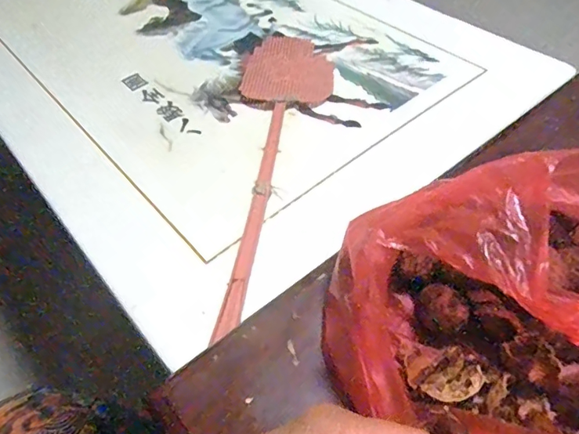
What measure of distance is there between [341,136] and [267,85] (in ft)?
0.454

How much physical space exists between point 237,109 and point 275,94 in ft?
0.181

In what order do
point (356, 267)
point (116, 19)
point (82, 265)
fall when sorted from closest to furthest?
point (356, 267), point (82, 265), point (116, 19)

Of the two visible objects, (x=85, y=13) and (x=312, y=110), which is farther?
(x=85, y=13)

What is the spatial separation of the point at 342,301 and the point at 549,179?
0.148m

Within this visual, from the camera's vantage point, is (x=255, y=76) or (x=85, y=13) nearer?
(x=255, y=76)

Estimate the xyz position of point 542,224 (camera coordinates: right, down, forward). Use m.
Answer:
(0.116, 0.003, 0.219)

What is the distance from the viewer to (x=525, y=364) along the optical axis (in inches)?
11.44

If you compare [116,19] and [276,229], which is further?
[116,19]

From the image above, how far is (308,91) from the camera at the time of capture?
2.030 ft

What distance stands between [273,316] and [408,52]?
491 mm

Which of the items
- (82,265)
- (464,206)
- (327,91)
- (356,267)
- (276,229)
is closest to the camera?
(464,206)

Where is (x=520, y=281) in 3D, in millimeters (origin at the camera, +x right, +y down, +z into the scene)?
(102, 29, 210)

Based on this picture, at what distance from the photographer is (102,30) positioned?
2.487ft

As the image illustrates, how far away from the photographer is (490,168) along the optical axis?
0.805 ft

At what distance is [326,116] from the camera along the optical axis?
0.587 metres

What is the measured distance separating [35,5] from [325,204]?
642mm

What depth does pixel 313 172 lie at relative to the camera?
0.524 meters

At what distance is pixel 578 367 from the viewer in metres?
0.279

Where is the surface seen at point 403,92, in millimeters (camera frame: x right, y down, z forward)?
(148, -163, 617)

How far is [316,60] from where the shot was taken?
2.184 feet

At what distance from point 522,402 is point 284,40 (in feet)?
1.909

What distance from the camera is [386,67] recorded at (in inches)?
25.77
